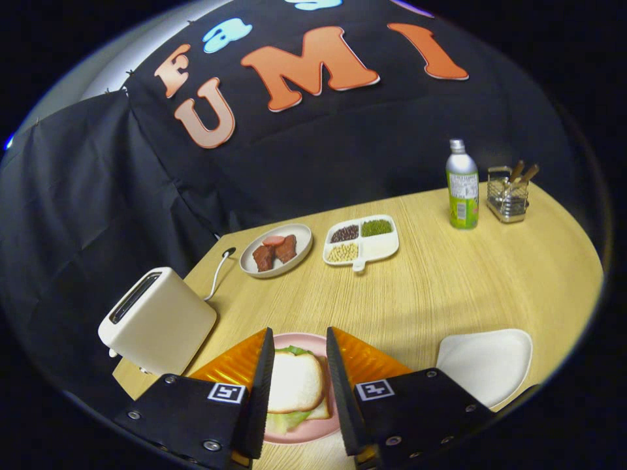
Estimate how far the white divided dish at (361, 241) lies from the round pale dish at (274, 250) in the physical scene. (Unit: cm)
About 22.0 centimetres, straight-line.
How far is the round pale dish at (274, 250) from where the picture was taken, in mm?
535 millimetres from the camera.
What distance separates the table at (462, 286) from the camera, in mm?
Around 265 millimetres.
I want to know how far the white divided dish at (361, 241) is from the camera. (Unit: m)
0.449 metres from the camera.
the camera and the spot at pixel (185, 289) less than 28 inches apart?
yes
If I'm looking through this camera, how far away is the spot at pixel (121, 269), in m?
It's 0.669 metres away.
